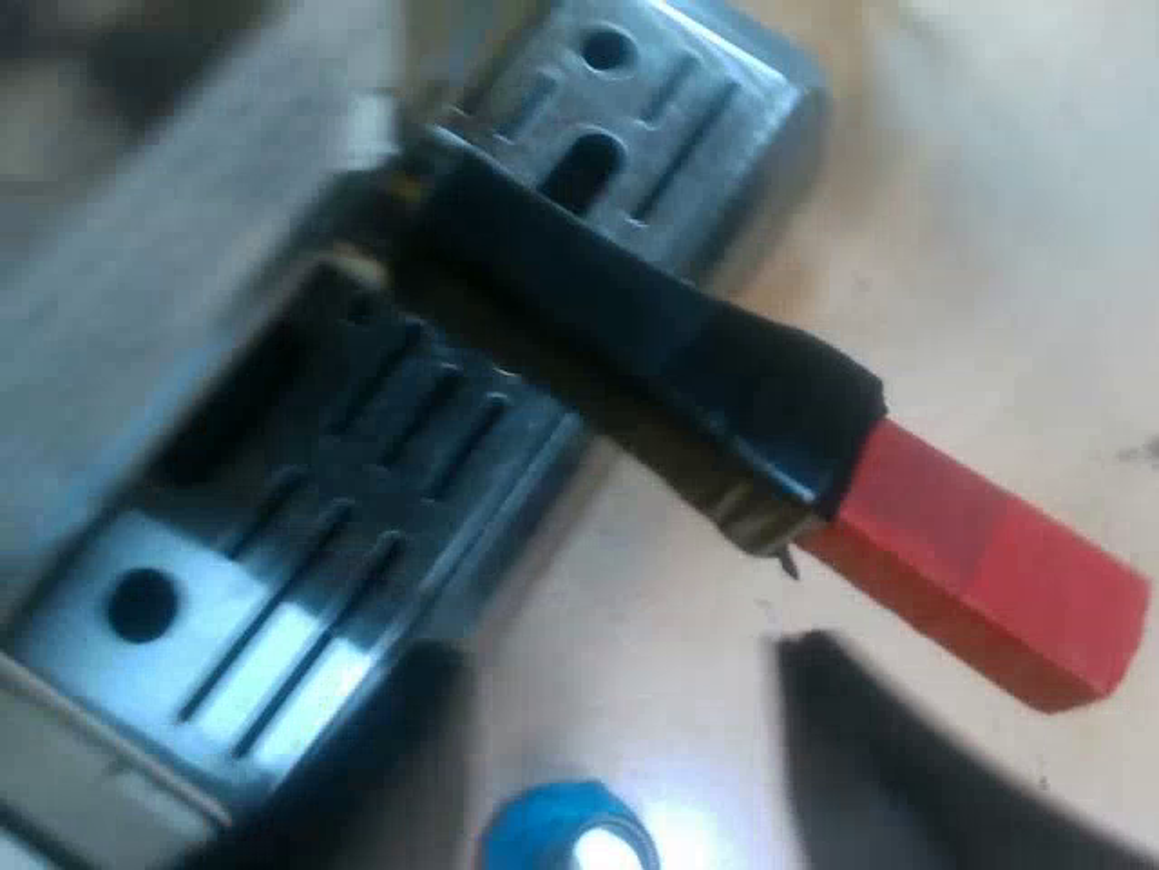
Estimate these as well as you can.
Q1. Is the red block seen at (1020, 597) wider than a width of 6 centimeters? Answer in JSON.
A1. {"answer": false}

Q2. Taking the slotted metal drip tray seen at (352, 484) as reference, does the red block seen at (1020, 597) lie to the right or left of it in the picture? Answer in JSON.
A2. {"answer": "right"}

Q3. Against the red block seen at (1020, 597), is the slotted metal drip tray seen at (352, 484) farther from or nearer to the camera? Reply farther or closer. Answer in JSON.
A3. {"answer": "farther"}

